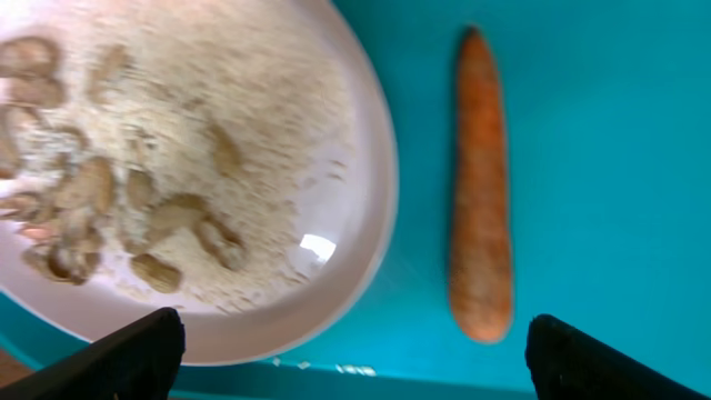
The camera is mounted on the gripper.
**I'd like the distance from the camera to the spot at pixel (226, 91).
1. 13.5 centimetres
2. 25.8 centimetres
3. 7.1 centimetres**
1. 13.5 centimetres

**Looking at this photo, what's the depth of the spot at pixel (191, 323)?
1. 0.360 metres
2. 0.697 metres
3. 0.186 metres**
3. 0.186 metres

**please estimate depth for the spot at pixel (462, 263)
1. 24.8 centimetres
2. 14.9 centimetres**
2. 14.9 centimetres

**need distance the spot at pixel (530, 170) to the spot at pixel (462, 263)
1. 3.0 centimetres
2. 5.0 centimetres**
2. 5.0 centimetres

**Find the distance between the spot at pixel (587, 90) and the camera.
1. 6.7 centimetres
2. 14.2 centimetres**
2. 14.2 centimetres

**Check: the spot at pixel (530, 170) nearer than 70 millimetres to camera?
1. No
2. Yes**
1. No

